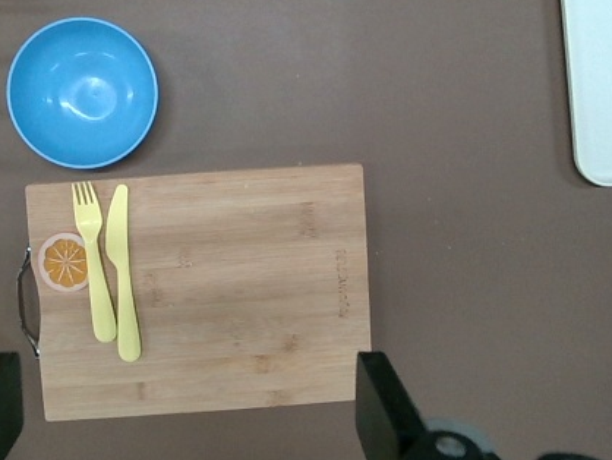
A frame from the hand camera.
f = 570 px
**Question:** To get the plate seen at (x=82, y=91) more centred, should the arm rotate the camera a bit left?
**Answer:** yes

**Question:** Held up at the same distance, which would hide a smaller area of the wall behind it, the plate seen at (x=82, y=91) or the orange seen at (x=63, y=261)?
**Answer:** the orange

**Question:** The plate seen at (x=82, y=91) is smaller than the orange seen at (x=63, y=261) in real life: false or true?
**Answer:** false

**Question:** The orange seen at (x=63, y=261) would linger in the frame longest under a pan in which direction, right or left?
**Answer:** left

